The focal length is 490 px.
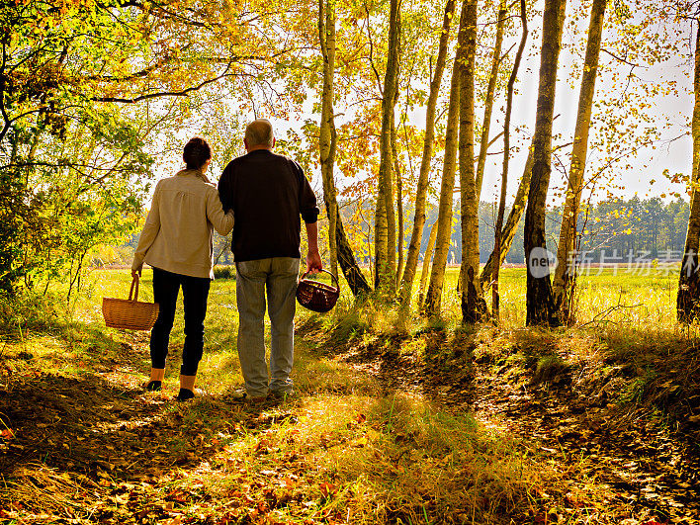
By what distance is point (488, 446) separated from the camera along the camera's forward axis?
3410 millimetres

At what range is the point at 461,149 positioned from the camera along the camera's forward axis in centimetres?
756

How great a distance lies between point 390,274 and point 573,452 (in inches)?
241

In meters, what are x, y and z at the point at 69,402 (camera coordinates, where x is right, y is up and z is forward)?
(-2.17, -1.09, 3.81)

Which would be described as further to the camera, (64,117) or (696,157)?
(696,157)

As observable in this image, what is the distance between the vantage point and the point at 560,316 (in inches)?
251

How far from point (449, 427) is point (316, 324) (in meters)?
6.86

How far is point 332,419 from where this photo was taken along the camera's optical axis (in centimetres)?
394

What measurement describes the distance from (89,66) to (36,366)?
349 cm

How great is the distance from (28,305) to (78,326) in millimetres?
692

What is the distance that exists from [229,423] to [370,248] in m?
9.43

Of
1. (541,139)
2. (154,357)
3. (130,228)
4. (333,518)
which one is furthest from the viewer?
(130,228)

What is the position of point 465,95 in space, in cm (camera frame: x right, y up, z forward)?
(179, 260, 761)

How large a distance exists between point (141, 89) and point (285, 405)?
371 inches

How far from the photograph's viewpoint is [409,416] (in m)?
4.09

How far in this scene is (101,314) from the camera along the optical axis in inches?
326

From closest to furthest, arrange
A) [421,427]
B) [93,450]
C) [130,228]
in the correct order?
[93,450] < [421,427] < [130,228]

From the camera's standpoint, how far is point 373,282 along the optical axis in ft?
37.4

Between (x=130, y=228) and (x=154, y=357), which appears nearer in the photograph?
(x=154, y=357)

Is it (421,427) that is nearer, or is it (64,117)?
(421,427)

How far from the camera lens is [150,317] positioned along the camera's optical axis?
14.5 ft

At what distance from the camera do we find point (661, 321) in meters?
5.87

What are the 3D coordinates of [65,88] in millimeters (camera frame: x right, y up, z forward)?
(-2820, 1727, 4889)
